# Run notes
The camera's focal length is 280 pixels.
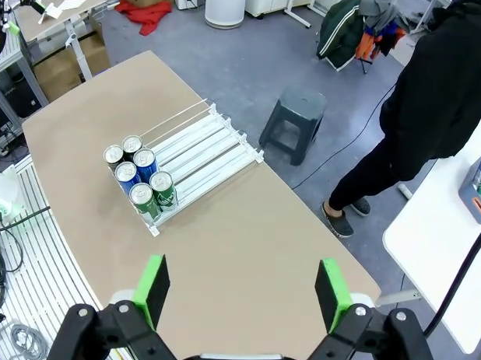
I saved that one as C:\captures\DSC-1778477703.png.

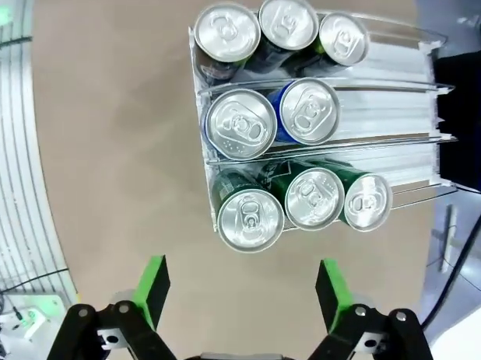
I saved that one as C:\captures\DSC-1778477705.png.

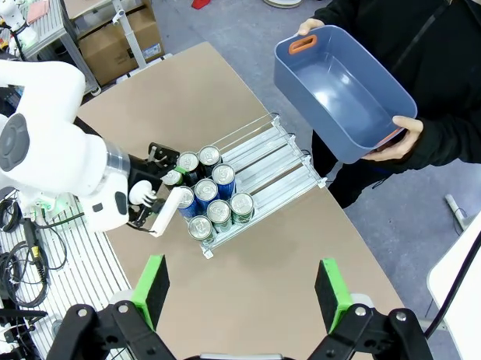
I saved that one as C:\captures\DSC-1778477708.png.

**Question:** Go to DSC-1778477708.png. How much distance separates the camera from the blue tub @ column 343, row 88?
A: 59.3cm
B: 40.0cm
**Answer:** A

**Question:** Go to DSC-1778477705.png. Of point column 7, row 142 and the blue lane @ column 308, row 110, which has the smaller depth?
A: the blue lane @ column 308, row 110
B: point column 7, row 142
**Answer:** A

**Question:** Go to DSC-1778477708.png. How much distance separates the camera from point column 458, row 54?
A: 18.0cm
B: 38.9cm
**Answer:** B

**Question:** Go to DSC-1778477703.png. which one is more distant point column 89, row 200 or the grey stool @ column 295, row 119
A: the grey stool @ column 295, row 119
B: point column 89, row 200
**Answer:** A

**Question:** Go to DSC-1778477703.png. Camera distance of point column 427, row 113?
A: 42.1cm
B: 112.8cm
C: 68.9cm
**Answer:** C

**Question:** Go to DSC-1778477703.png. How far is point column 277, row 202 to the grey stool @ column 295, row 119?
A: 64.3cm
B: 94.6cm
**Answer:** B

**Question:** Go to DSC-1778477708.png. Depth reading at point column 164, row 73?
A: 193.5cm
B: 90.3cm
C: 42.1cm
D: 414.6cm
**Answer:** B

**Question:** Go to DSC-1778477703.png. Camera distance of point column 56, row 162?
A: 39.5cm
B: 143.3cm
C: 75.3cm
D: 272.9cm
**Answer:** C

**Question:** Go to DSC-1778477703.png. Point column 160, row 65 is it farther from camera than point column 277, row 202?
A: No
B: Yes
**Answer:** B

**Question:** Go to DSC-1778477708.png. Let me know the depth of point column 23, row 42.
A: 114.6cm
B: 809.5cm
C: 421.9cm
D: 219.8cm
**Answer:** A

